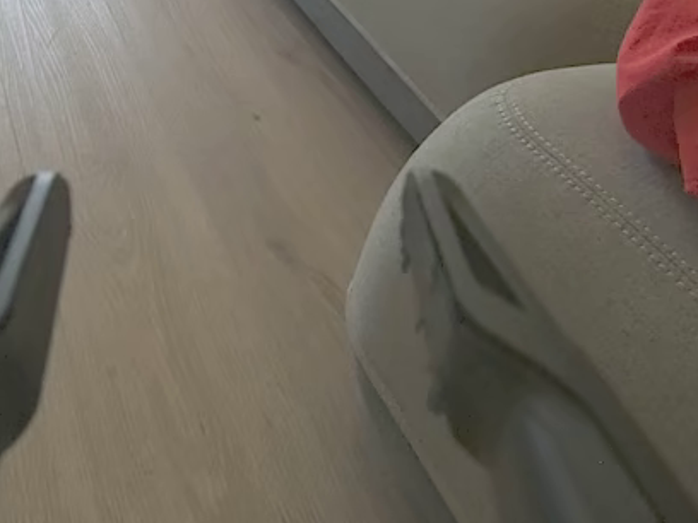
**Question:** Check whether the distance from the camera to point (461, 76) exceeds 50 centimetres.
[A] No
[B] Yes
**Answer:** B

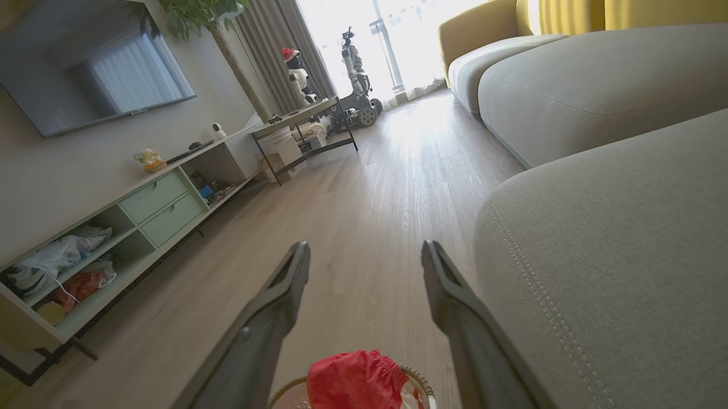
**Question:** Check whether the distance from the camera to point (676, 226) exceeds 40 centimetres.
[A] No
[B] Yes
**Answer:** A

